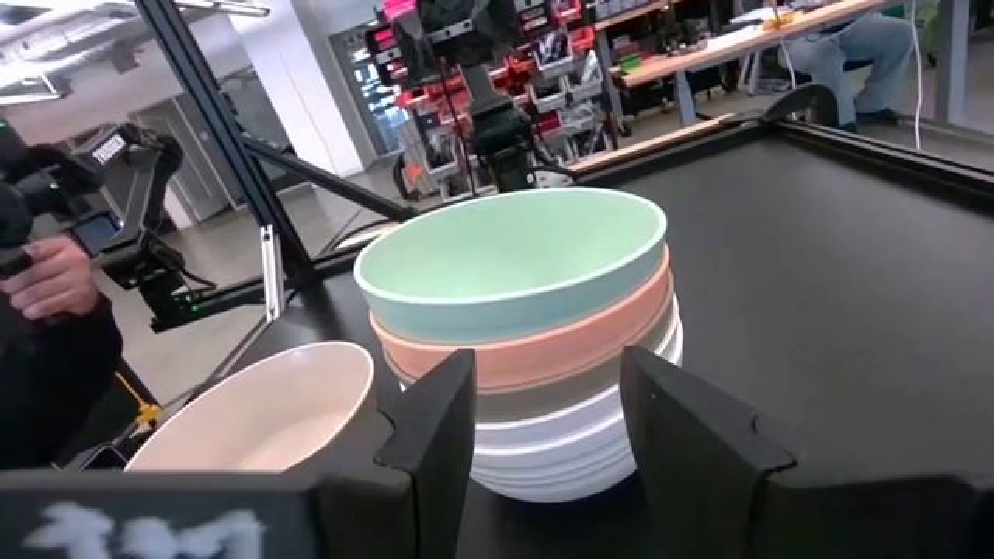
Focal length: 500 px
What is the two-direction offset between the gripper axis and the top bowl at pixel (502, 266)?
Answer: left 1 cm and down 5 cm
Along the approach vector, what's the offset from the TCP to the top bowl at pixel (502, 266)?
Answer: 22 cm
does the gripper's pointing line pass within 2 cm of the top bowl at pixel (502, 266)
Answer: no
